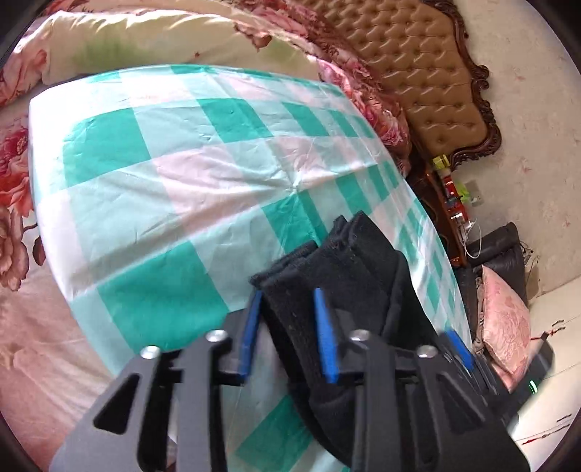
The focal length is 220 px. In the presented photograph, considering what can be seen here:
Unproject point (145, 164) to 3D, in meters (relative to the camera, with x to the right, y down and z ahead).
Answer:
(-0.085, -0.044, 0.106)

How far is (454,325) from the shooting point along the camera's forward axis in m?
0.427

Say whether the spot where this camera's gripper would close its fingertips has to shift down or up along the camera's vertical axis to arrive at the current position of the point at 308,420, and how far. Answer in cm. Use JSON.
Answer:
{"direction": "down", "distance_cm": 8.3}

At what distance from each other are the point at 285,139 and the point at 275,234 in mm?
110

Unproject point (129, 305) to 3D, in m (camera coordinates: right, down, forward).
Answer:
(-0.072, 0.029, 0.077)

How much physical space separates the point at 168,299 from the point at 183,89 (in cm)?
17.3

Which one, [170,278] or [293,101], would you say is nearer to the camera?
[170,278]

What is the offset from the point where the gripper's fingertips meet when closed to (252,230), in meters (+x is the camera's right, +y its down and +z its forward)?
(-0.024, -0.040, 0.011)

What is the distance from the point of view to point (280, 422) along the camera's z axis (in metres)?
0.108

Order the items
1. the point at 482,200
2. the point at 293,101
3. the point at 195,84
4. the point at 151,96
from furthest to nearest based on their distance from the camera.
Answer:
the point at 482,200 > the point at 293,101 > the point at 195,84 > the point at 151,96

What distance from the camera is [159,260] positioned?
0.310ft

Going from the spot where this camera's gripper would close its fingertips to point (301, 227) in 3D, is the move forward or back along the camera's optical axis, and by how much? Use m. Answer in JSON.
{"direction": "forward", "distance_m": 0.042}

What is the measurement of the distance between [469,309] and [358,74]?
46.64 inches

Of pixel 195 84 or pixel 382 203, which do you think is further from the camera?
pixel 382 203

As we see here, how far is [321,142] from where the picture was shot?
255mm

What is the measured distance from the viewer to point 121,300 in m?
0.075

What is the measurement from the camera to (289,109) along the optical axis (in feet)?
0.803

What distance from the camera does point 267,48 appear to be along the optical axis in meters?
0.326

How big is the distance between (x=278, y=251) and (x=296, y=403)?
102mm

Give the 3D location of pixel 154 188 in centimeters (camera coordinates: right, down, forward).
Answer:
(-7.6, -2.8, 10.6)

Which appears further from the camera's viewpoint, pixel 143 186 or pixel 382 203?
pixel 382 203

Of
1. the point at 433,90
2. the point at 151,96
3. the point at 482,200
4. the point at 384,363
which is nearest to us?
the point at 384,363

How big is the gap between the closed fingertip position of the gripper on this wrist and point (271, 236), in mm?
43

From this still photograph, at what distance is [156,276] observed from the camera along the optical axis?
0.091 m

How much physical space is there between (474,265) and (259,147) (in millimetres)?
1439

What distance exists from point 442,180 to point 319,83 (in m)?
1.044

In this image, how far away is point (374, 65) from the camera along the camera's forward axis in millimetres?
1021
